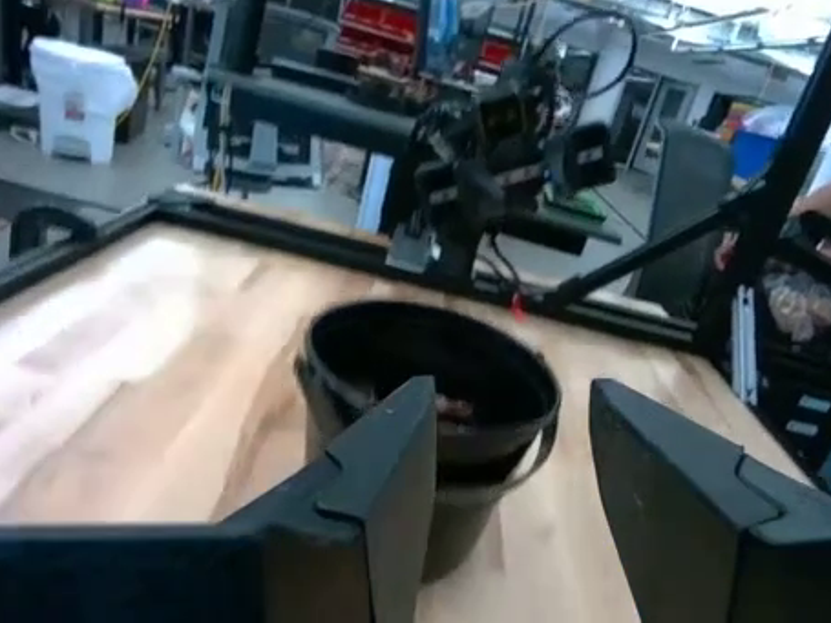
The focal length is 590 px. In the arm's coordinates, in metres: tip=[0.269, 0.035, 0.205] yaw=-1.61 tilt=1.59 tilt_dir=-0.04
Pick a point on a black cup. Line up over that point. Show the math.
Black cup: at (490, 454)
Spot straight below the gripper: below the image
Offset right in the image ≈ 0.028 m
Offset up in the image ≈ 0.141 m
Image right, in the arm's axes = (cos(yaw), sin(yaw)) = (cos(-1.61), sin(-1.61)) = (-0.039, -0.999)
Image up, in the arm's axes = (-sin(yaw), cos(yaw)) = (0.999, -0.039)
Move = offset right · image right + offset up · image up = 0.028 · (-0.039, -0.999) + 0.141 · (0.999, -0.039) = (0.140, -0.033) m
Target = tip + move = (0.269, 0.035) + (0.140, -0.033) = (0.409, 0.002) m
Length of the move = √(0.140² + (-0.033)²) = 0.144 m
Lined up to begin with (within 0.02 m)? 0.144 ≥ 0.02, so no
